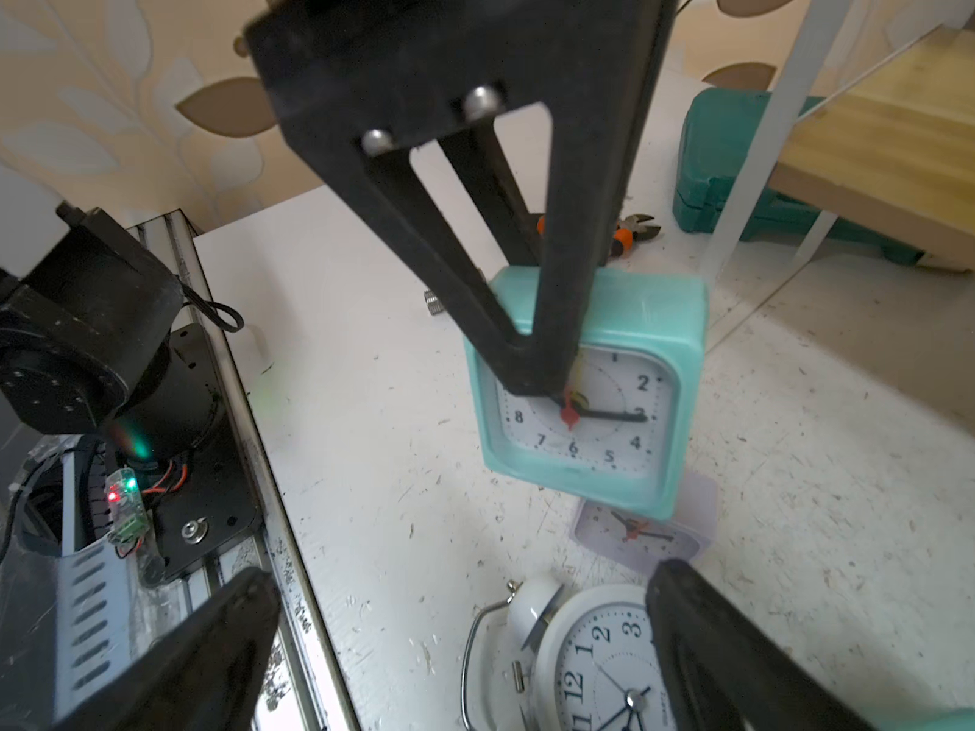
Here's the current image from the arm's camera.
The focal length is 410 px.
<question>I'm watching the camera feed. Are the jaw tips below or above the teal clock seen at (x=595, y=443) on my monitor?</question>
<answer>In the photo, the jaw tips are below the teal clock seen at (x=595, y=443).</answer>
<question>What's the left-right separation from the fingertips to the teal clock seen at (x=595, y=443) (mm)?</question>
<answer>42 mm to the right, roughly.</answer>
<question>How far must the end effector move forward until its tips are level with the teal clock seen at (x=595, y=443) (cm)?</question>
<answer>4.1 cm or so.</answer>
